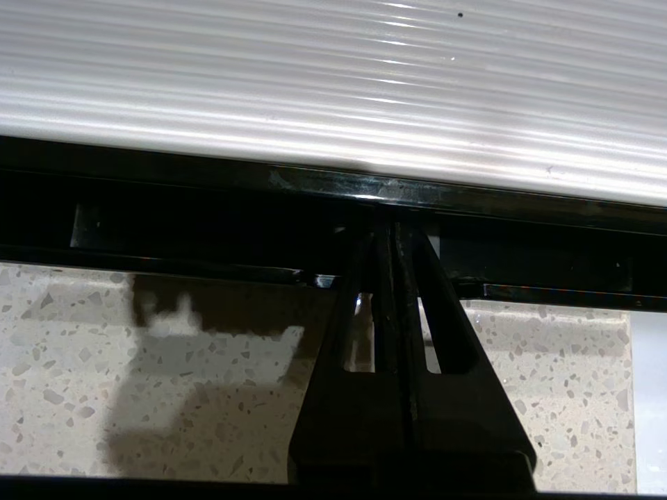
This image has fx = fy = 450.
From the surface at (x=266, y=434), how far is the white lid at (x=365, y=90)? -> 11.6 cm
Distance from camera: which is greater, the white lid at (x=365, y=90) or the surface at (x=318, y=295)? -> the surface at (x=318, y=295)
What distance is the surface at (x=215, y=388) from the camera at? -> 15.6 cm
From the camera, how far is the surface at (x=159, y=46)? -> 10.3 cm
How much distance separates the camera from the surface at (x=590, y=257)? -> 15.7 cm
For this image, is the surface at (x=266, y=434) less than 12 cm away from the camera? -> no
